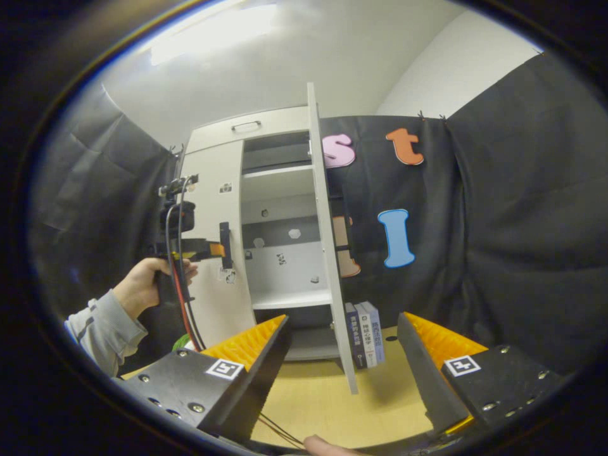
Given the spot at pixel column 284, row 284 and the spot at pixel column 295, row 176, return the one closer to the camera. The spot at pixel column 295, row 176.
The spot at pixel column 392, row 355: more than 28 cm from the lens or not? Yep.
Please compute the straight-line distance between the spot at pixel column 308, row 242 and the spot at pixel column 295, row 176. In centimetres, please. Roughly 32.8 cm.
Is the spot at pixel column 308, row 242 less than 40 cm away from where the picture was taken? Nope.
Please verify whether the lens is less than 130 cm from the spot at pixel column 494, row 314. Yep.
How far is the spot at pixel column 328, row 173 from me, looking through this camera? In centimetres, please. Roughly 96.9 cm.
